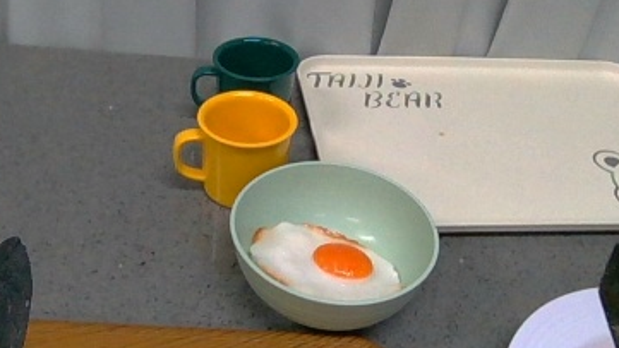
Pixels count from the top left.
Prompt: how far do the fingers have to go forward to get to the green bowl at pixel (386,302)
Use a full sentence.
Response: The forward distance from the fingertips along the approach axis to the green bowl at pixel (386,302) is 22.2 centimeters.

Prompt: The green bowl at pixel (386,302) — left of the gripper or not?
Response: no

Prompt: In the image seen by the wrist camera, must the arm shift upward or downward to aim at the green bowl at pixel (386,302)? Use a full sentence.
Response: From the wrist cam's viewpoint, getting the tool on the green bowl at pixel (386,302) means going down.

